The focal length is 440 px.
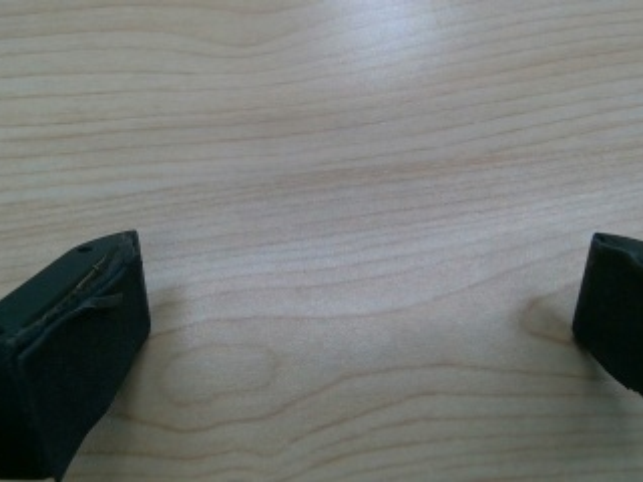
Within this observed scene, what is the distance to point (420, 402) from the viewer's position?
91mm

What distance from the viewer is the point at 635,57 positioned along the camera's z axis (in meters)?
0.130

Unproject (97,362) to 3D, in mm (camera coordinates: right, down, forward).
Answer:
(-35, 19, 68)

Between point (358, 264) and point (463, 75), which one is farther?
point (463, 75)

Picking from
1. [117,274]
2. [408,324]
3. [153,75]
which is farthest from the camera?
[153,75]

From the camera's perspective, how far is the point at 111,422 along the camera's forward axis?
8.8cm

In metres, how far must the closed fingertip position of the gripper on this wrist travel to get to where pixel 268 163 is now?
0.032

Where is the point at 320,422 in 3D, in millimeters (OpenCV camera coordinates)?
(0, 37, 89)

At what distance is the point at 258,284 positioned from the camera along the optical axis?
3.97 inches

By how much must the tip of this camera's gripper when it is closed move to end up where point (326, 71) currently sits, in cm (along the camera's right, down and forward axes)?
(-0.7, -5.1, 1.5)

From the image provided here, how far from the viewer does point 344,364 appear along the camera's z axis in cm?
9.4

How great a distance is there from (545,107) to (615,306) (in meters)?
0.071

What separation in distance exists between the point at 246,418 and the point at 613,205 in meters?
0.101

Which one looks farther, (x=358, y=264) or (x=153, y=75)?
(x=153, y=75)

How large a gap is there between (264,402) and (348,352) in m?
0.021

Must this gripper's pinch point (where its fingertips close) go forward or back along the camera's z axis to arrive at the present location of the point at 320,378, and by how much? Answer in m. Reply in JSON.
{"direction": "back", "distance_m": 0.019}

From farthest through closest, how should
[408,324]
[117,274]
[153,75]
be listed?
[153,75] → [408,324] → [117,274]

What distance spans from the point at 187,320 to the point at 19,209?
54mm

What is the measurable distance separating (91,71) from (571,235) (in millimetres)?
139

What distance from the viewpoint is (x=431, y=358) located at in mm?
94

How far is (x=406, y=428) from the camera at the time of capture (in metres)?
0.089

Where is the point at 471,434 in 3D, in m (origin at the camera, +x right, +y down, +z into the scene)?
(0.030, 0.039, 0.088)

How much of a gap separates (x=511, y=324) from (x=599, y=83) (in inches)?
3.13

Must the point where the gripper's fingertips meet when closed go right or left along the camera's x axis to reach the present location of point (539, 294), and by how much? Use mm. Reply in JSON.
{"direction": "right", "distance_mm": 42}

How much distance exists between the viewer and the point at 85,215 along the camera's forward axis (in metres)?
0.107

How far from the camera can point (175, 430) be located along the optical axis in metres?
0.088

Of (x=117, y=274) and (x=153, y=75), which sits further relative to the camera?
(x=153, y=75)
